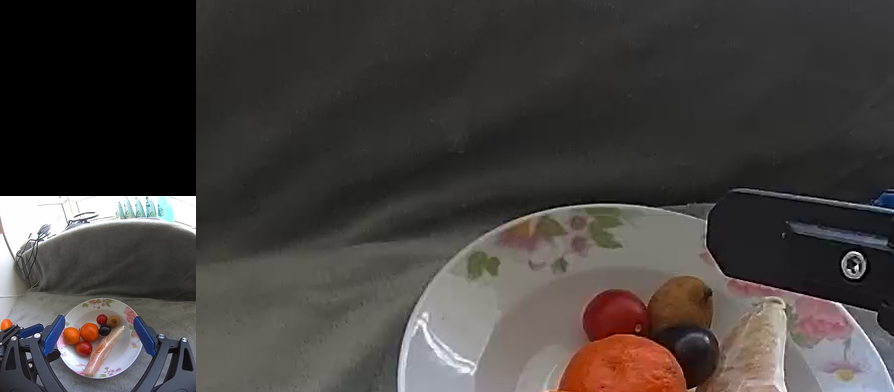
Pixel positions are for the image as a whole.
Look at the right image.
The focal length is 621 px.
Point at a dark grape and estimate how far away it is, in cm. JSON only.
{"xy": [687, 354], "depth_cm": 21.2}
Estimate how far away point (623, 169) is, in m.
0.320
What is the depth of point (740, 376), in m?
0.206
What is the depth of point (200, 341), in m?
0.201
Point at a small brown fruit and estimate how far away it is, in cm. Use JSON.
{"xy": [679, 299], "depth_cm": 23.3}
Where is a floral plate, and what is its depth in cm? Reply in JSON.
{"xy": [455, 330], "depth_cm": 20.7}
